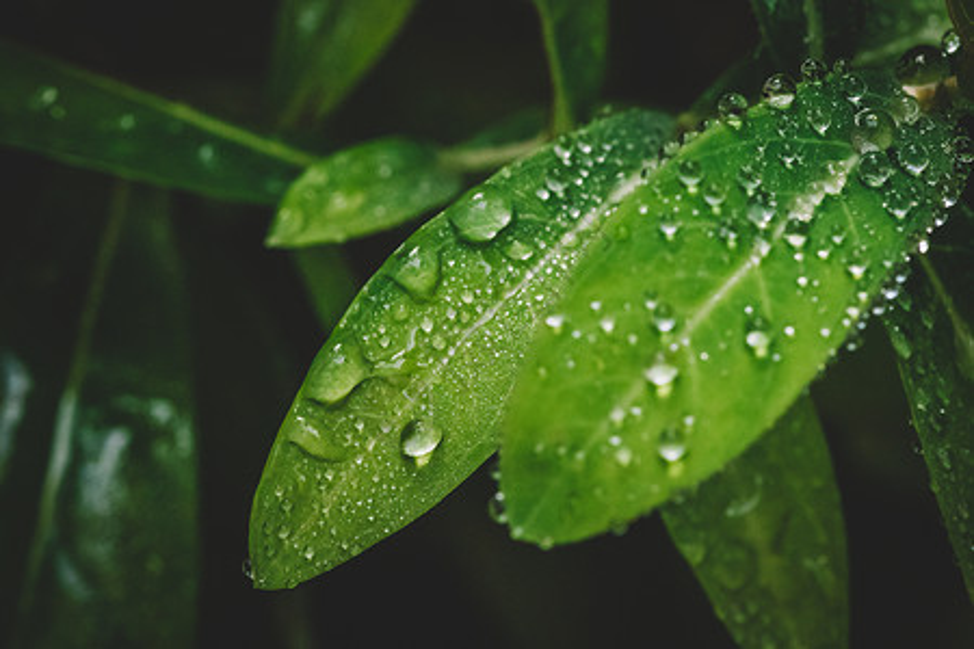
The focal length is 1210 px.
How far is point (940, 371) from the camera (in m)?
0.100
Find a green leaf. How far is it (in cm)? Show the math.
Position in the image: (433, 355)
Edge pixels: (256, 585), (624, 113)
Size in the image = √((624 − 256)² + (585 − 113)²) = 599 px
True size ≈ 4.7 cm
Depth = focal length × true size ÷ size in the image = 1210 × 4.7 ÷ 599 = 9.5 cm
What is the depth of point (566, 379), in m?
0.079
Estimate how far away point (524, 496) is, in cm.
7.9
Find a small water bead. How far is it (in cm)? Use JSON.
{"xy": [481, 215], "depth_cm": 9.8}
